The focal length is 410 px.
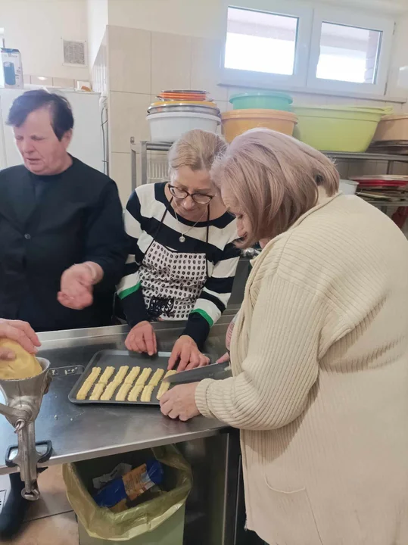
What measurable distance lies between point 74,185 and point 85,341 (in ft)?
1.46

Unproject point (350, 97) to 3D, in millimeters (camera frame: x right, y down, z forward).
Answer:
(908, -1083, 2555)

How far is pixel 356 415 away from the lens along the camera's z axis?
2.29 feet

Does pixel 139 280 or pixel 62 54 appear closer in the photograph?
pixel 139 280

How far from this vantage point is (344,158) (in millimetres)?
2305

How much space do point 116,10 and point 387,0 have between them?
1.62 meters

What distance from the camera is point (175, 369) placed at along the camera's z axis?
3.41 feet

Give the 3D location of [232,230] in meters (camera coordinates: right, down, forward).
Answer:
(0.09, -0.13, 1.26)

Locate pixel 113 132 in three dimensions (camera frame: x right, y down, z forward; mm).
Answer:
(-486, -747, 2211)

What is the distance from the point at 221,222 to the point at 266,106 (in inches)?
38.6

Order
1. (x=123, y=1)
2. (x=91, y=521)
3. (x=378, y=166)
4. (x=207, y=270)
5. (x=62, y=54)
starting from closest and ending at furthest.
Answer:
1. (x=91, y=521)
2. (x=207, y=270)
3. (x=123, y=1)
4. (x=378, y=166)
5. (x=62, y=54)

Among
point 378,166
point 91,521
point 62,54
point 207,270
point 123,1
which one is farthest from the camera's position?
point 62,54

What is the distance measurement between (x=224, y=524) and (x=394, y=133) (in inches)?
87.8

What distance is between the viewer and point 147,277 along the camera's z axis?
1.27 meters

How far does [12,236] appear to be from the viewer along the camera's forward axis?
3.75 feet

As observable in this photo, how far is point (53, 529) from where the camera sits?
145 cm

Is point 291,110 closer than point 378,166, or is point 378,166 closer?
point 291,110

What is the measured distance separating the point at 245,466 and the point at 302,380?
0.29 meters

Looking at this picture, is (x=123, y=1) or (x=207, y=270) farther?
(x=123, y=1)

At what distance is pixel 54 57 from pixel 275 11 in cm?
191

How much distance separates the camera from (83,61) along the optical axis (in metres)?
3.42

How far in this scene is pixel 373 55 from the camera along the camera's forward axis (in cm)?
270

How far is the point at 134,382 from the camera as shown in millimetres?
967
